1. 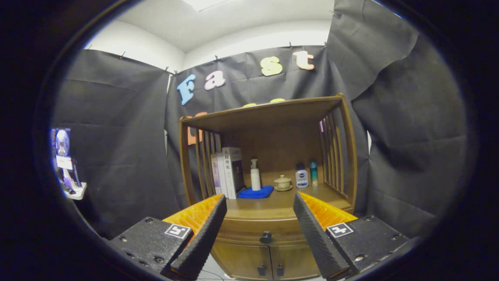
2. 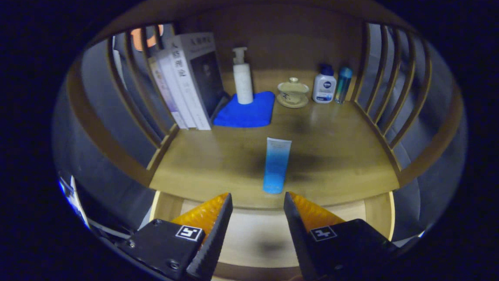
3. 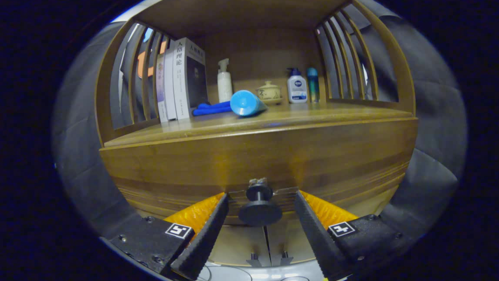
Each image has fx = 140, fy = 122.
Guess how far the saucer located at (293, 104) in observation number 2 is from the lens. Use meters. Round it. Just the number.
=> 0.34
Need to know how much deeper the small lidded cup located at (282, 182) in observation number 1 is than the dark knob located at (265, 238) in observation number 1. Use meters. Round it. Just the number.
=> 0.31
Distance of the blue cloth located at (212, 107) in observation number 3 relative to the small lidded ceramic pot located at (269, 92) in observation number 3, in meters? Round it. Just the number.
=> 0.17
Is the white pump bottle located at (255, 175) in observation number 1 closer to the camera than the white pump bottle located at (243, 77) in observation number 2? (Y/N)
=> N
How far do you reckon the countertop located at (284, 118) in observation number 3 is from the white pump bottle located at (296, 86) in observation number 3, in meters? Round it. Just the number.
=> 0.34
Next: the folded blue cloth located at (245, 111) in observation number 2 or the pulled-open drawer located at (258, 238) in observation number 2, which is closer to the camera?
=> pulled-open drawer
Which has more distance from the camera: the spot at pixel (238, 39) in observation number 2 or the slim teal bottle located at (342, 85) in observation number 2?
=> slim teal bottle located at (342, 85) in observation number 2
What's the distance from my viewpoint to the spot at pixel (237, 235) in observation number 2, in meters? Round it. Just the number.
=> 0.25
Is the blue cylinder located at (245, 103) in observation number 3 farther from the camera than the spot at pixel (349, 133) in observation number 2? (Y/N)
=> N
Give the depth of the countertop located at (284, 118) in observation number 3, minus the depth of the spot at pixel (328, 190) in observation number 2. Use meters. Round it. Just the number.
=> -0.06
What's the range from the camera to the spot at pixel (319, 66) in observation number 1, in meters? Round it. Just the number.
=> 1.03
